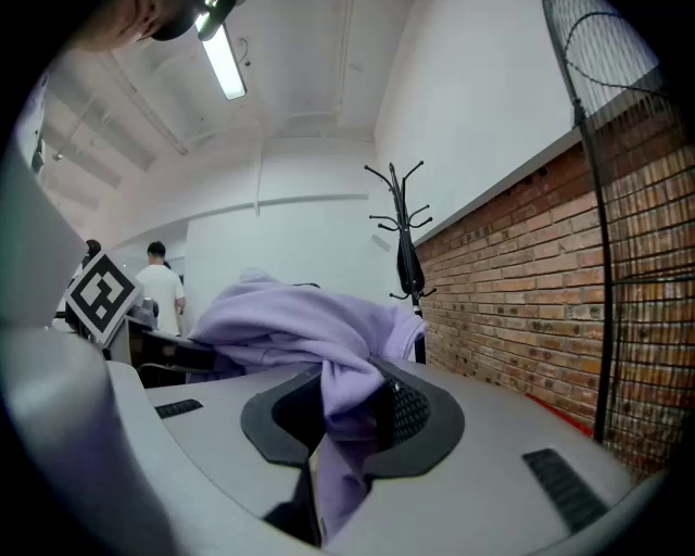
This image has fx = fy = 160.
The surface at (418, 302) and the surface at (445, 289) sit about 0.52 meters from each other.
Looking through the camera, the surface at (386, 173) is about 1.57 meters away.
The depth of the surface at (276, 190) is 1.62 meters.
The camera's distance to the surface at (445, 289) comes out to 1.06 meters.
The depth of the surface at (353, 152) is 1.74 meters.
